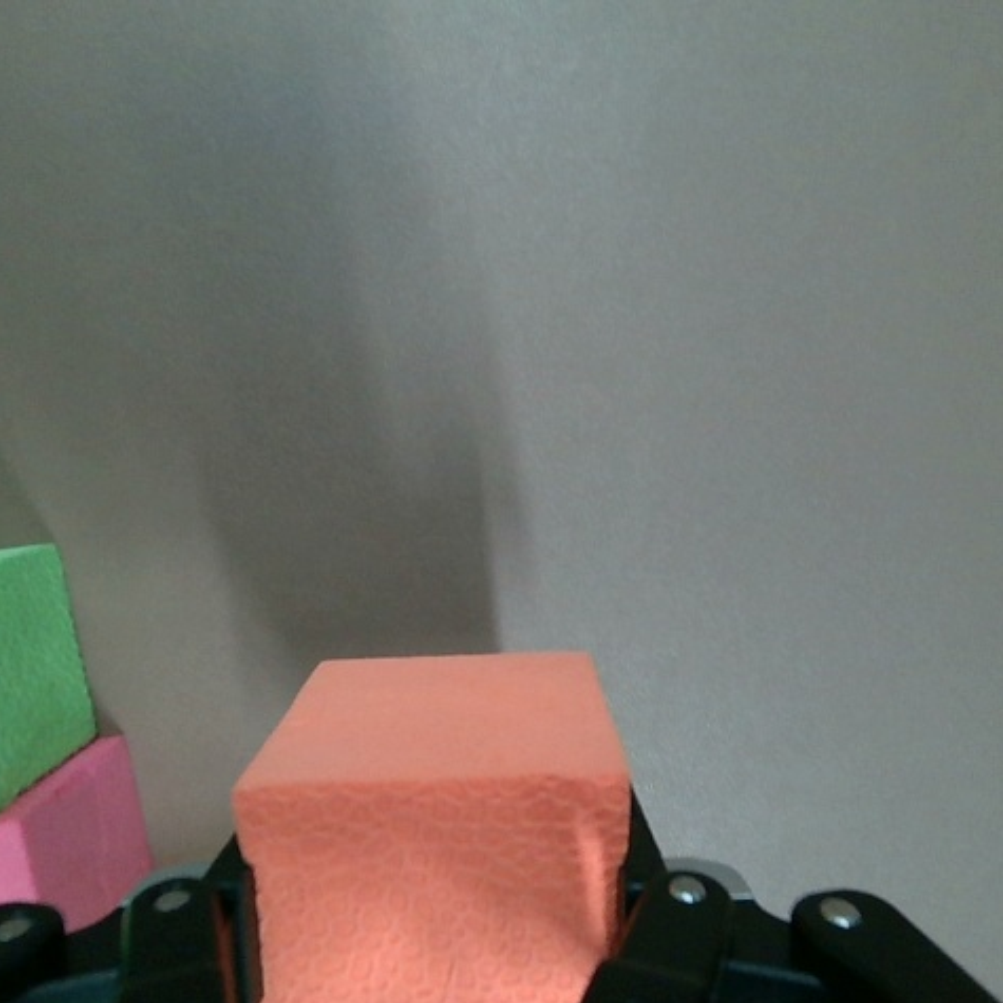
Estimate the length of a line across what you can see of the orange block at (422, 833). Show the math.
Real size ≈ 5.7 cm
Opposite edges: (239, 833), (626, 833)
Apparent size = 626 - 239 = 387 px
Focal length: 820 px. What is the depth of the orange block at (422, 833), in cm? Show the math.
Depth = focal length · real size / apparent size = 820 · 5.7 / 387 = 12.1 cm
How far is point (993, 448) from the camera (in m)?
0.258
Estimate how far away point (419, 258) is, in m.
0.244
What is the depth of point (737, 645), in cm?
25.6
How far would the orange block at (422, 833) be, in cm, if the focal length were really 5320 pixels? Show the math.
Depth = focal length · real size / apparent size = 5320 · 5.7 / 387 = 78.4 cm
